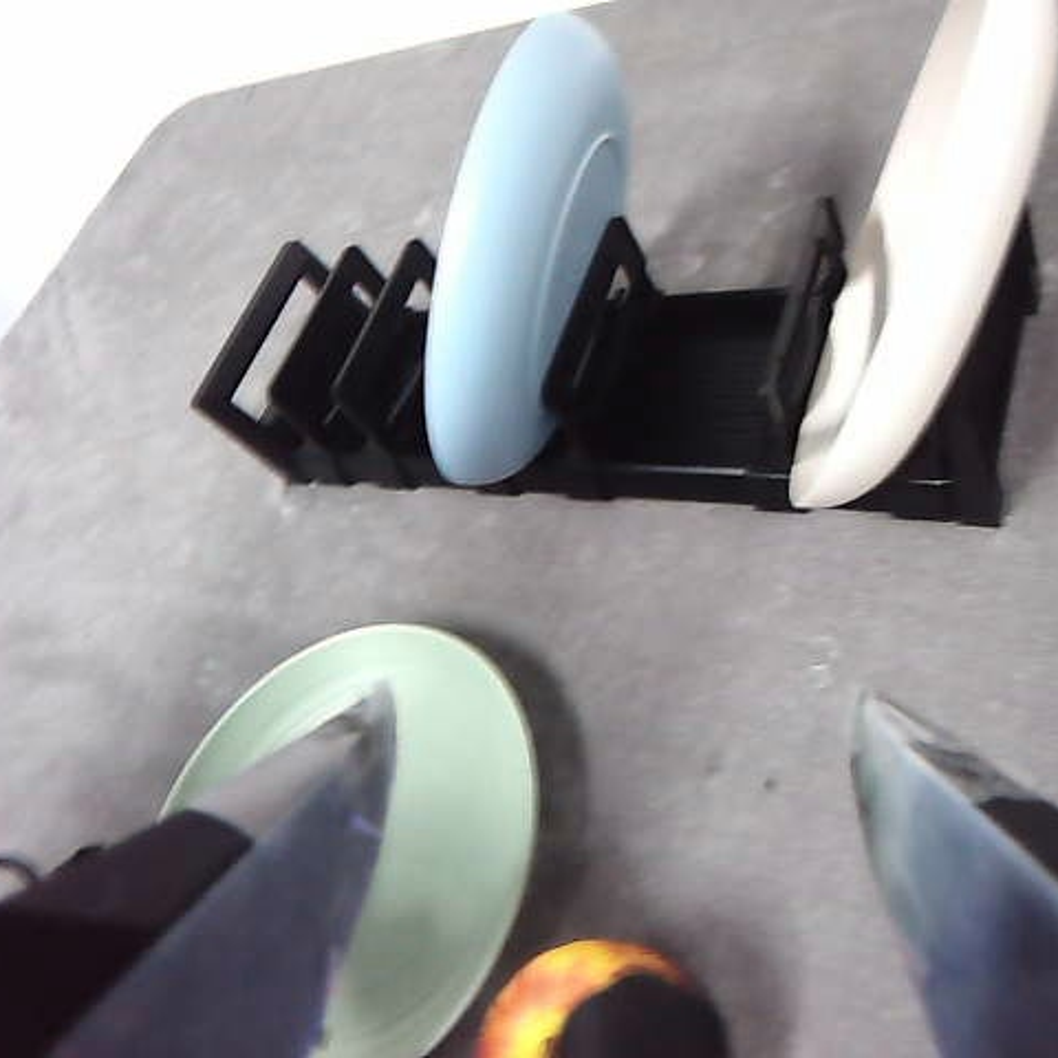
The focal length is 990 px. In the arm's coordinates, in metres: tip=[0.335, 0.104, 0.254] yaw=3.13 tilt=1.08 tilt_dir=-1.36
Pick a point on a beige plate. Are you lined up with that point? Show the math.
Beige plate: at (931, 221)
Where the gripper would land if lowered vertically: (909, 1053)
Error right in the picture ≈ 0.060 m
Error up in the picture ≈ 0.163 m
Picture right, in the arm's axes = (cos(yaw), sin(yaw)) = (cos(3.13), sin(3.13)) = (-1.000, 0.012)
Picture up, in the arm's axes = (-sin(yaw), cos(yaw)) = (-0.012, -1.000)
Move = error right · picture right + error up · picture up = 0.060 · (-1.000, 0.012) + 0.163 · (-0.012, -1.000) = (-0.062, -0.162) m
Goal = tip + move = (0.335, 0.104) + (-0.062, -0.162) = (0.273, -0.058) m
Length of the move = √((-0.062)² + (-0.162)²) = 0.173 m
Lined up (within 0.02 m)? 0.173 ≥ 0.02, so no
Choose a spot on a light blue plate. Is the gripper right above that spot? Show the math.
Light blue plate: at (519, 243)
Where the gripper would land if lowered vertically: (909, 1053)
Error right in the picture ≈ -0.069 m
Error up in the picture ≈ 0.226 m
Picture right, in the arm's axes = (cos(yaw), sin(yaw)) = (cos(3.13), sin(3.13)) = (-1.000, 0.012)
Picture up, in the arm's axes = (-sin(yaw), cos(yaw)) = (-0.012, -1.000)
Move = error right · picture right + error up · picture up = -0.069 · (-1.000, 0.012) + 0.226 · (-0.012, -1.000) = (0.066, -0.227) m
Goal = tip + move = (0.335, 0.104) + (0.066, -0.227) = (0.401, -0.123) m
Length of the move = √(0.066² + (-0.227)²) = 0.236 m
Lined up (within 0.02 m)? 0.236 ≥ 0.02, so no
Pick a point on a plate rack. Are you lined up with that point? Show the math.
Plate rack: at (675, 411)
Where the gripper would land if lowered vertically: (909, 1053)
Error right in the picture ≈ -0.062 m
Error up in the picture ≈ 0.278 m
Picture right, in the arm's axes = (cos(yaw), sin(yaw)) = (cos(3.13), sin(3.13)) = (-1.000, 0.012)
Picture up, in the arm's axes = (-sin(yaw), cos(yaw)) = (-0.012, -1.000)
Move = error right · picture right + error up · picture up = -0.062 · (-1.000, 0.012) + 0.278 · (-0.012, -1.000) = (0.059, -0.279) m
Goal = tip + move = (0.335, 0.104) + (0.059, -0.279) = (0.394, -0.175) m
Length of the move = √(0.059² + (-0.279)²) = 0.285 m
Lined up (within 0.02 m)? 0.285 ≥ 0.02, so no
